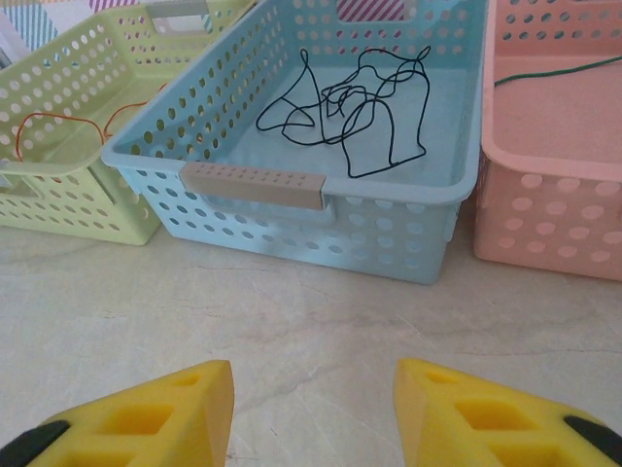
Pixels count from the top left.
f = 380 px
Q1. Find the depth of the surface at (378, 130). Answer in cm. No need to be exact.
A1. 33 cm

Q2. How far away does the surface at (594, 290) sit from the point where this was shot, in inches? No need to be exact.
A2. 8 in

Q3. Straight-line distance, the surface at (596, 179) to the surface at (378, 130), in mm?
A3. 201 mm

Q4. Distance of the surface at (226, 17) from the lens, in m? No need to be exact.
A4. 0.41 m

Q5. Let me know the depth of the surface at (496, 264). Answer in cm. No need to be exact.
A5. 23 cm

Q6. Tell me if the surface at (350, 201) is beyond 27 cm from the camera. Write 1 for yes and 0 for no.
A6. 0

